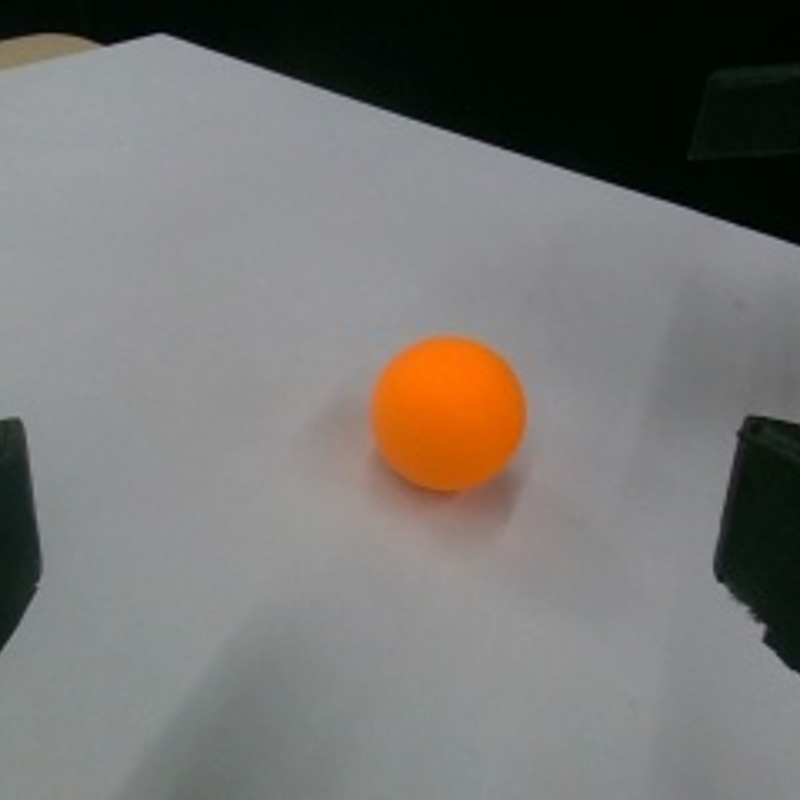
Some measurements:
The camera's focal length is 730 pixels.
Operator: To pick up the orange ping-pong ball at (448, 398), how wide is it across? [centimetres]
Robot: approx. 3.8 cm
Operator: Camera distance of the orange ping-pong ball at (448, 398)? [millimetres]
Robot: approx. 175 mm
